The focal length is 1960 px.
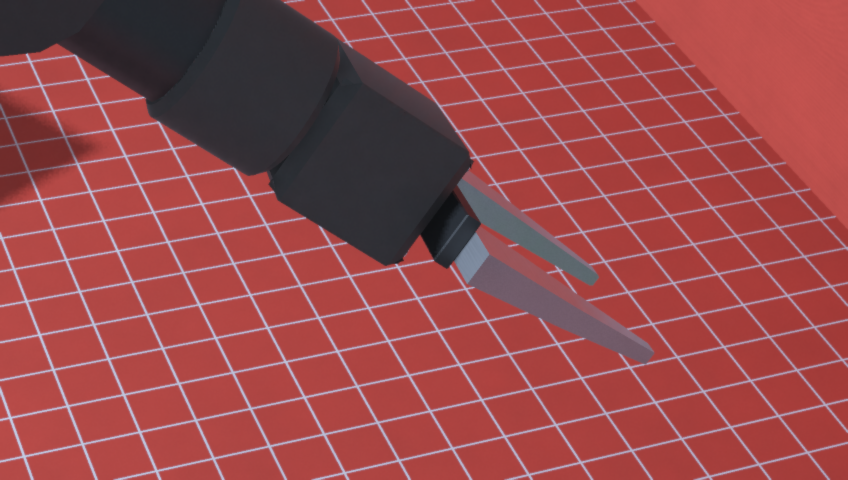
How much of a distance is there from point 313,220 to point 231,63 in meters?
0.059

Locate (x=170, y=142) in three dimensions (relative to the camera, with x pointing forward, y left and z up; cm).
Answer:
(109.1, 14.1, 5.4)

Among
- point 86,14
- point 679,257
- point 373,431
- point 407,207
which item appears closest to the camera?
point 86,14

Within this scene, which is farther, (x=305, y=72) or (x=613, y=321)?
(x=613, y=321)

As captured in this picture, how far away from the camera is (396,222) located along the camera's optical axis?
2.067 ft

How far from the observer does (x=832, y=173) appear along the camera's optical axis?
108.4cm

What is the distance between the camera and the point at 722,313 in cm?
101.0

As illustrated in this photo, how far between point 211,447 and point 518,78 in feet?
1.212

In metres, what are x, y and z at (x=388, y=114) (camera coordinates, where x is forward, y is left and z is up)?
(0.616, 0.011, 0.039)

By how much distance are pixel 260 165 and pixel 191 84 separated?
3.7cm

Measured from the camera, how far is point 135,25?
59.3 centimetres

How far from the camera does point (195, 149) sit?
1.087m

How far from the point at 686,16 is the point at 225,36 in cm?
64.9

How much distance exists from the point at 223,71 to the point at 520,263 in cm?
11.2

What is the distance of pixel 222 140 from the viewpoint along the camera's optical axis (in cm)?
61.4

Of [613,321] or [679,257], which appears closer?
[613,321]

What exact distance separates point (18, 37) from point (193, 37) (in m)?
0.053

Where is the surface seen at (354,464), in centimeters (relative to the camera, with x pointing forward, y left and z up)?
(89.8, 3.2, -10.3)

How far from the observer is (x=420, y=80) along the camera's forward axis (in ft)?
3.817

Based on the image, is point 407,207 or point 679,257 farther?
point 679,257

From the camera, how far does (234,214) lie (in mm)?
1042

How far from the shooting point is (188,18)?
0.598 meters

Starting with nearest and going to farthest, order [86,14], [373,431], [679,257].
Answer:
[86,14] → [373,431] → [679,257]
